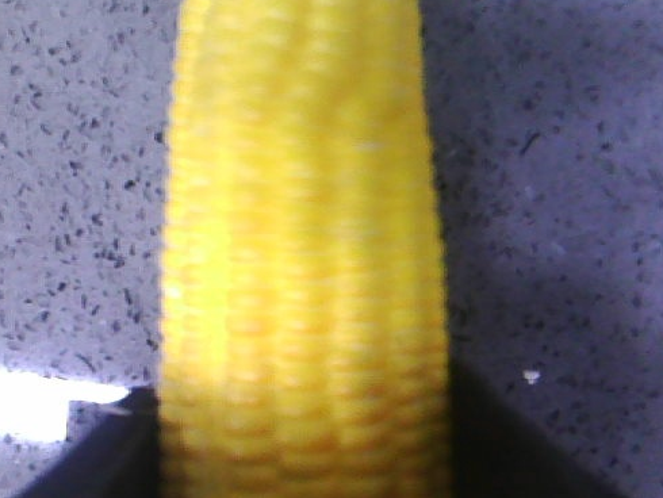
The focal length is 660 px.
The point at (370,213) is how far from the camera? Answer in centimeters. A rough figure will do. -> Roughly 9cm
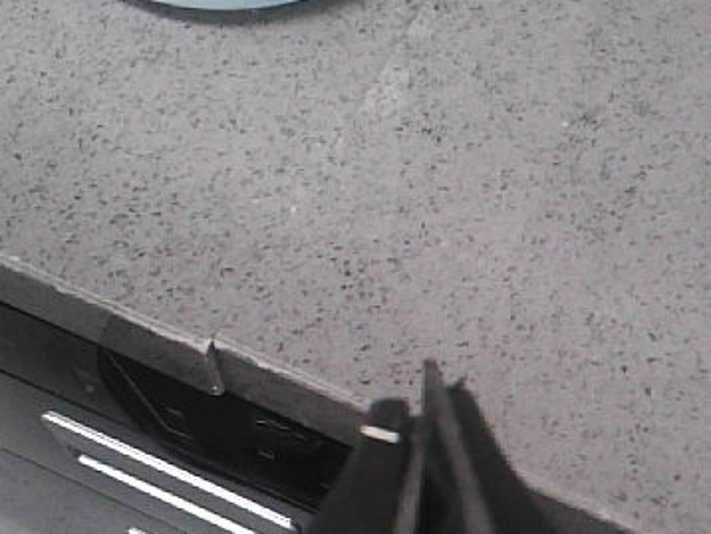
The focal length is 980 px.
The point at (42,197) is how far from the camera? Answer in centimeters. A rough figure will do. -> Roughly 35cm
